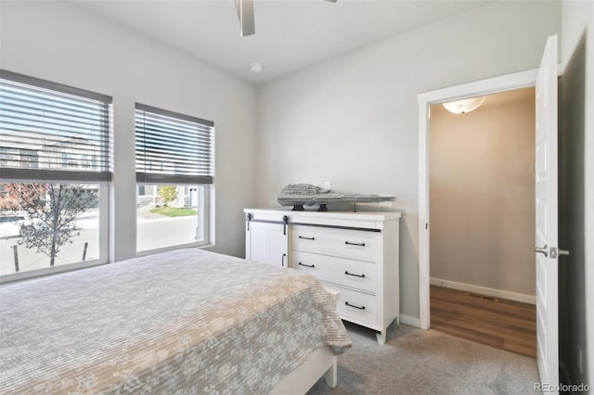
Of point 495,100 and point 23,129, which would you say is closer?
point 23,129

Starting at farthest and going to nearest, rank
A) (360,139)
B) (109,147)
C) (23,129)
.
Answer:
1. (360,139)
2. (109,147)
3. (23,129)

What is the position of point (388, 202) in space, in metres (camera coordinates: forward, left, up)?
(2.52, -0.85, -0.05)

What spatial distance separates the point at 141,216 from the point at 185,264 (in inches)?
44.5

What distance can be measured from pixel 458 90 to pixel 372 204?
1.18 meters

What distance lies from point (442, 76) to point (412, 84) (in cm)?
24

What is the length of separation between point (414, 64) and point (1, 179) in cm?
323

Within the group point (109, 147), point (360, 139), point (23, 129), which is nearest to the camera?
point (23, 129)

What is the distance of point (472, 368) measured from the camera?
1812 mm

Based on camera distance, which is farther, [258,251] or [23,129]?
[258,251]

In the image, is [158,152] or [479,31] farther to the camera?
[158,152]

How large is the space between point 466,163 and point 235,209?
2862 mm

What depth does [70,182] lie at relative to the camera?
6.81ft

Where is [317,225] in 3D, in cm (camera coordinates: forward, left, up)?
(240, -18, -25)

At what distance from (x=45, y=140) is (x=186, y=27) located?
1410mm

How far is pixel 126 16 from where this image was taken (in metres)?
2.18

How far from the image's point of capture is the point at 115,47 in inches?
88.9

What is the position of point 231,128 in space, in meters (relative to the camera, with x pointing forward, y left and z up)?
(3.25, 0.78, 0.83)

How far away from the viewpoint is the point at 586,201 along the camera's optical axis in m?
1.28

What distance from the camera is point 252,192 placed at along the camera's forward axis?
3.55 metres

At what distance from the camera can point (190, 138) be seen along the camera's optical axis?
9.50ft

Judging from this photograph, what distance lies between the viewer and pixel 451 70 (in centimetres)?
224

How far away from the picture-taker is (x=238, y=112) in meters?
3.33
